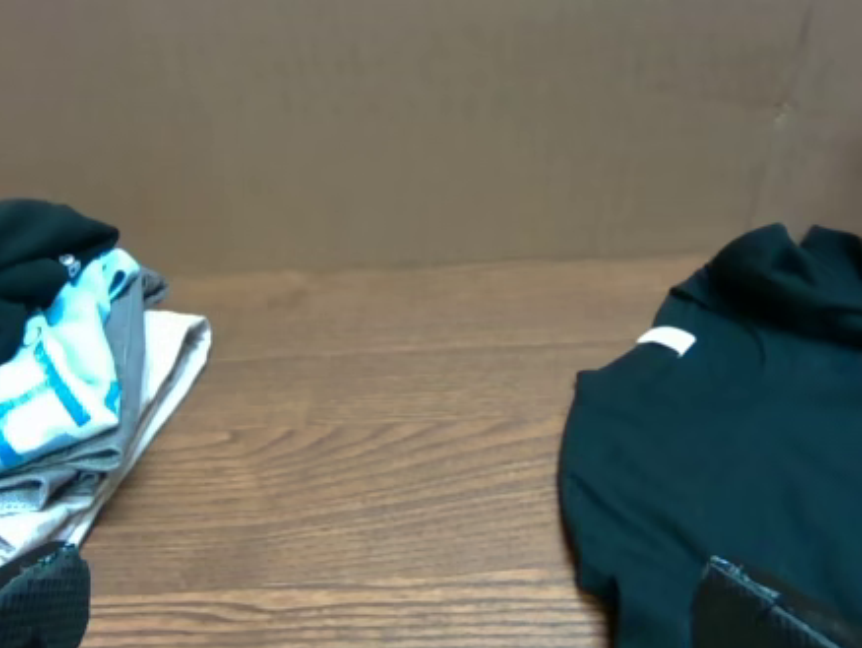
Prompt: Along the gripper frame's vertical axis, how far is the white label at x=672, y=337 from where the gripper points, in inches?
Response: down: 4.8

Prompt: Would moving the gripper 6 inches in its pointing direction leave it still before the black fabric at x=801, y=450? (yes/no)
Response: Yes

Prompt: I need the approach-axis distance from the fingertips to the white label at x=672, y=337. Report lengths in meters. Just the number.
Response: 0.353

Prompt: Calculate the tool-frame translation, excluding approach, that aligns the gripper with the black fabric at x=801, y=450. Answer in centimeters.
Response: right: 23.2, down: 13.8

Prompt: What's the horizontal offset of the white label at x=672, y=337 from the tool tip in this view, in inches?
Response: right: 7.9

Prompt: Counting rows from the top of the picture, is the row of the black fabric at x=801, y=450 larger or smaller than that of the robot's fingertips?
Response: Smaller

